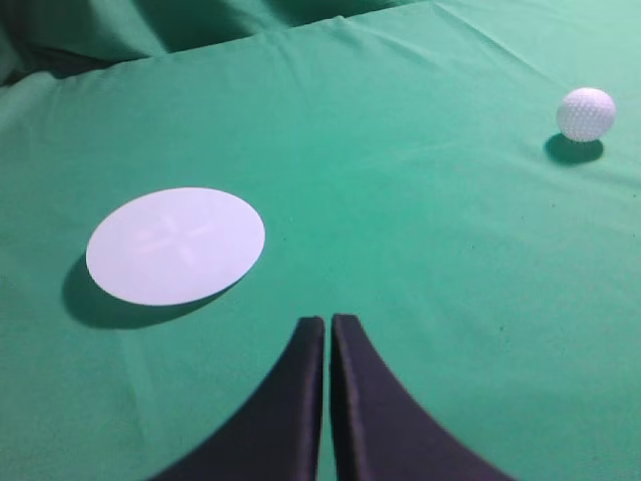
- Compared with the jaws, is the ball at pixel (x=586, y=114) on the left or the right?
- I'm going with right.
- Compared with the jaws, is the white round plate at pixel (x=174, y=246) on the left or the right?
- I'm going with left.
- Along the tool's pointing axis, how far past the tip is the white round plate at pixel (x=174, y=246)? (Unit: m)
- Roughly 0.21m.
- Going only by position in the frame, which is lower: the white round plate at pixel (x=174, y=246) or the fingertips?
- The fingertips are lower in the frame.
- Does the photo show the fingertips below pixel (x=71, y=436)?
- No.
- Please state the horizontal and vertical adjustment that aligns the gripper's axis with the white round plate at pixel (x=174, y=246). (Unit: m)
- It's 0.10m left and 0.06m down in the gripper's frame.
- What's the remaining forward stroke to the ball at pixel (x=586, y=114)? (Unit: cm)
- 27cm.
